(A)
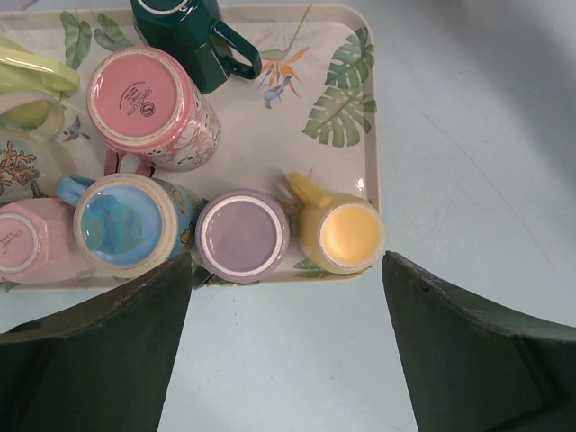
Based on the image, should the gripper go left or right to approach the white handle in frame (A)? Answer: Left
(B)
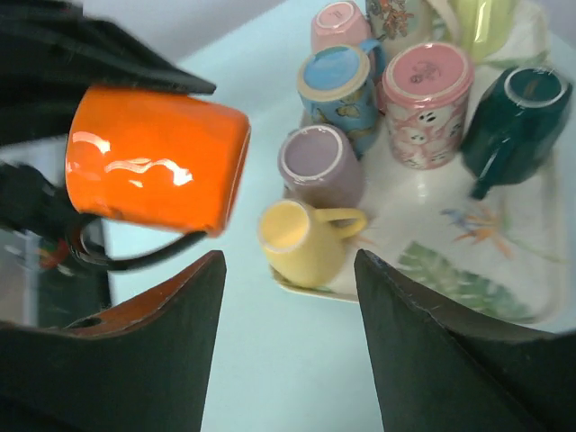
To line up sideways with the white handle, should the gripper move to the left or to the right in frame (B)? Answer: Right
